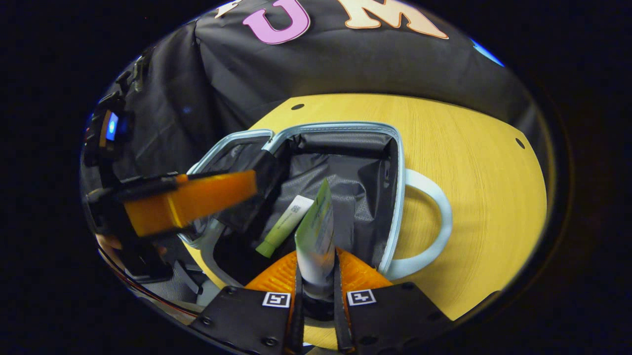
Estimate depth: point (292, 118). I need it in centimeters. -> 53.5 centimeters.
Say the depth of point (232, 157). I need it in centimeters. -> 39.7 centimeters.
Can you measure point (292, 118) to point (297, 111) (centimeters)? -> Estimated: 5.5 centimeters.
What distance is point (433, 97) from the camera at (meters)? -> 0.375 meters or so.
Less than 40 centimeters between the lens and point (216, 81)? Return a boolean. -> False
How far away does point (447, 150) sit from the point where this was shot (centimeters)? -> I'd say 26.1 centimeters.
